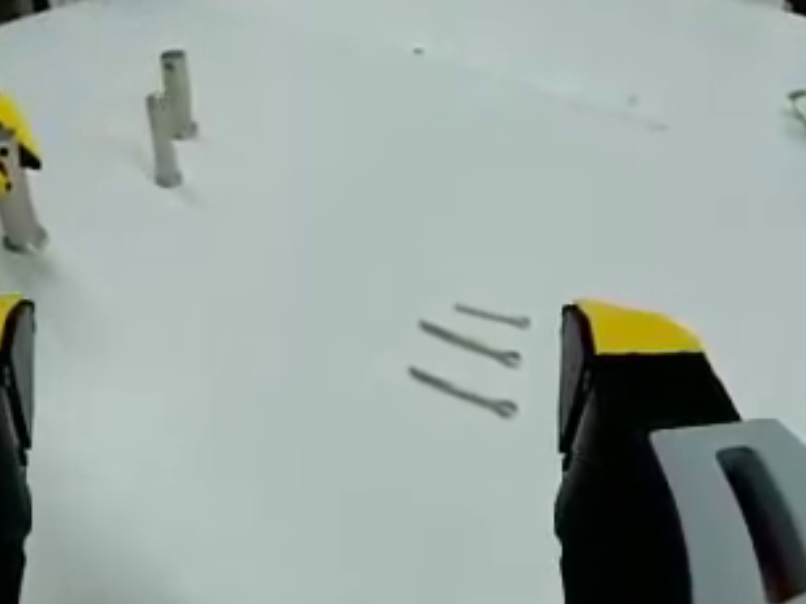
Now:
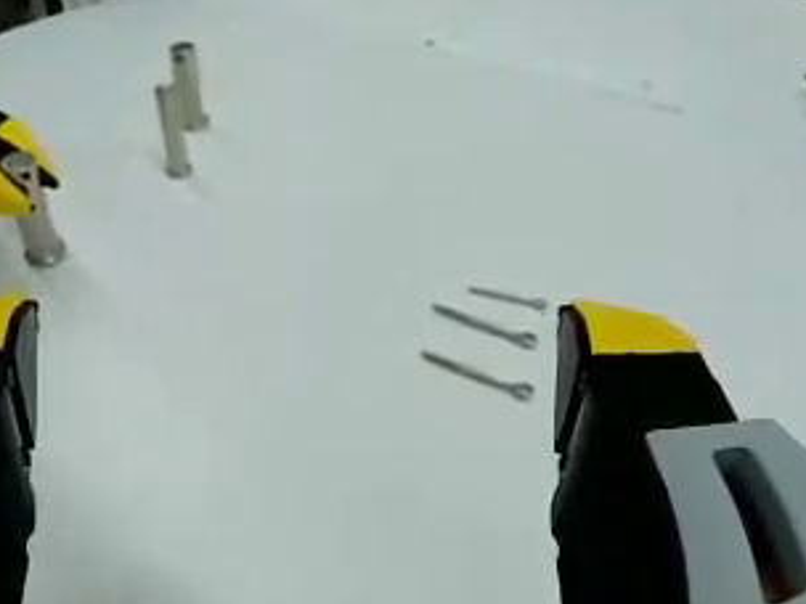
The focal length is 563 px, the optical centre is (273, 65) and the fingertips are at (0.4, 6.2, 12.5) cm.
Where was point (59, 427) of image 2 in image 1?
[52, 427]
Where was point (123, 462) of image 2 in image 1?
[112, 461]
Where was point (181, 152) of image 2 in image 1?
[171, 161]
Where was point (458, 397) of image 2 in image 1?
[445, 413]
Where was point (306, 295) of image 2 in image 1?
[294, 307]
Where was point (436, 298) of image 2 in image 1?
[422, 315]
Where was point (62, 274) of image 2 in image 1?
[42, 262]
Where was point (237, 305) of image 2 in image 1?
[225, 314]
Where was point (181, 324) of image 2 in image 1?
[169, 329]
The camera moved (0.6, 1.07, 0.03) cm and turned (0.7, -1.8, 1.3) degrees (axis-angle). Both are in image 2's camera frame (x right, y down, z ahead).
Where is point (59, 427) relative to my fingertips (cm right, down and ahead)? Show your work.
In image 1: (52, 427)
Lens distortion: too large to triangulate
Depth by eye ~ 18.3 cm
Right of the camera ~ -8.8 cm
Down from the camera ~ 14.9 cm
From the fingertips = (right, down, depth) - fingertips = (-8.8, 14.9, 18.3) - (0.4, 6.2, 12.5) = (-9.2, 8.7, 5.8) cm
Between the fingers? no
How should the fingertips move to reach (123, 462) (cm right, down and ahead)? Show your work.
In image 1: (112, 461)
Lens distortion: too large to triangulate
Depth by eye ~ 17.0 cm
Right of the camera ~ -5.8 cm
Down from the camera ~ 15.2 cm
From the fingertips = (right, down, depth) - fingertips = (-5.8, 15.2, 17.0) - (0.4, 6.2, 12.5) = (-6.2, 9.0, 4.5) cm
Between the fingers? no
